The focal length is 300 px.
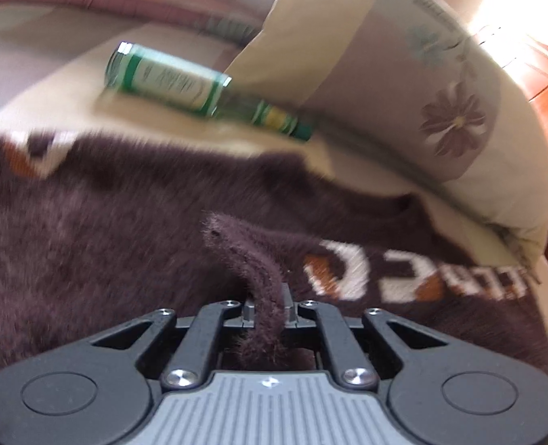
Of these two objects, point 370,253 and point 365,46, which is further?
point 365,46

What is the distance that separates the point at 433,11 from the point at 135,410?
51.9 cm

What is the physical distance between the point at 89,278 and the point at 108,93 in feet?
0.759

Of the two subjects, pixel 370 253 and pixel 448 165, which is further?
pixel 448 165

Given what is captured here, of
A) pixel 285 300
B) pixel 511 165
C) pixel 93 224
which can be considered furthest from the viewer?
pixel 511 165

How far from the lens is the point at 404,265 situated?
0.734ft

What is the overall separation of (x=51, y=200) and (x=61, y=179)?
0.065 feet

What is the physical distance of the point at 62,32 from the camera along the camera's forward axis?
0.334 m

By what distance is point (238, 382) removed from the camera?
6.2cm

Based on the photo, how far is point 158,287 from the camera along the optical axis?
15.3 cm

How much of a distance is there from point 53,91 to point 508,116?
620 millimetres

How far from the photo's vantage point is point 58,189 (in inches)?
6.24

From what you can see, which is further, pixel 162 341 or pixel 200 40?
pixel 200 40

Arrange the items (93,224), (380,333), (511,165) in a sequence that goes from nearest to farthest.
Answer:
(380,333), (93,224), (511,165)

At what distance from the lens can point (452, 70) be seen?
32.0 cm

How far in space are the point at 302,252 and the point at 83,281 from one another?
5.32 inches

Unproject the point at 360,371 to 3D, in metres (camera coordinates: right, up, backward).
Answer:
(0.021, -0.036, -0.065)

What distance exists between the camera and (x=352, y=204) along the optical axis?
27.0cm

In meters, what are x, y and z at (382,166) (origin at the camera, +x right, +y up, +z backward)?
(0.150, 0.077, -0.393)

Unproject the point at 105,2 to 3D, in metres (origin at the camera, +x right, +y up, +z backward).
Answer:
(-0.354, 0.463, -0.429)

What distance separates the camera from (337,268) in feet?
0.659

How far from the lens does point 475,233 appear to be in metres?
0.407

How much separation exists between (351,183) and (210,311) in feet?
0.867
